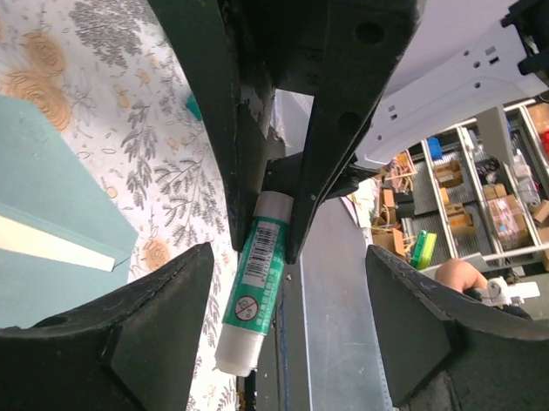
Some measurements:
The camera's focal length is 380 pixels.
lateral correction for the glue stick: Left
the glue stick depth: 152 mm
